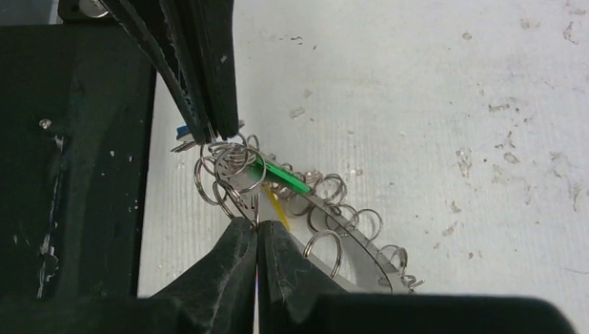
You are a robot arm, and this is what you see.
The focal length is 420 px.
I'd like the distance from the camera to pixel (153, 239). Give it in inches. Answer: 11.0 in or so.
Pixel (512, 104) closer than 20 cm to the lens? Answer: No.
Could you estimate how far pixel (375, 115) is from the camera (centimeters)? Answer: It's 30.9 cm away.
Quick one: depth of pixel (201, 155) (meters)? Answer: About 0.291 m from the camera.
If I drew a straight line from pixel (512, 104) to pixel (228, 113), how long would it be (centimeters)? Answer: About 25.9 cm.
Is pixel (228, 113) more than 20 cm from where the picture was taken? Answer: No.
